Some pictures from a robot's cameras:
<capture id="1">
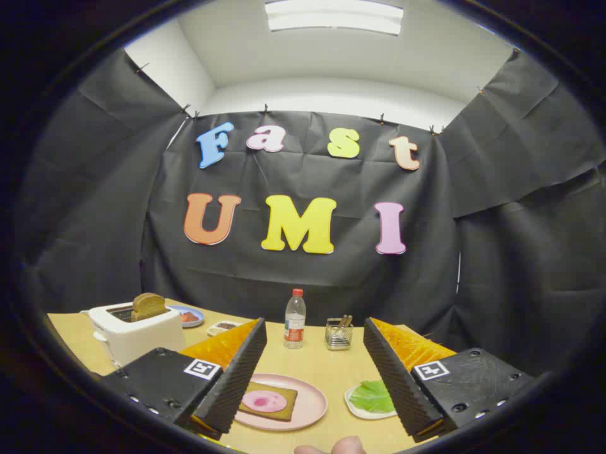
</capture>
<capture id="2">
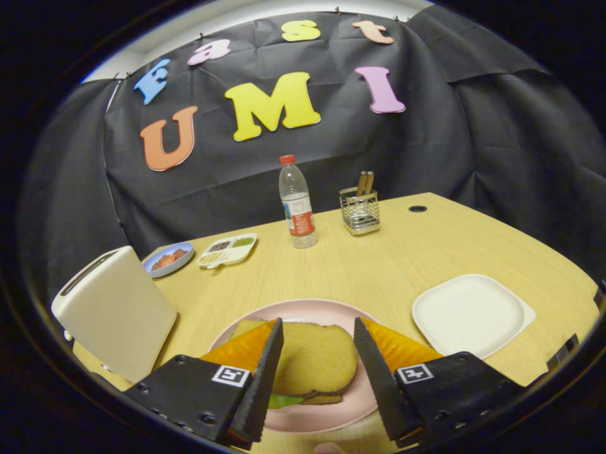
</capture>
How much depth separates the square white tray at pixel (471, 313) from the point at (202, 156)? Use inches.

21.9 in

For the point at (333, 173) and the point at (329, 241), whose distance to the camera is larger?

The point at (333, 173)

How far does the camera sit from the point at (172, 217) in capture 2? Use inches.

30.3 in

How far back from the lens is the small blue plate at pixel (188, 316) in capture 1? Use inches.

24.4 in

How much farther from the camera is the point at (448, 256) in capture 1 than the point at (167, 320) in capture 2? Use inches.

25.3 in

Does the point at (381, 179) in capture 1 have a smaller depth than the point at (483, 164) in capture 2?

Nope

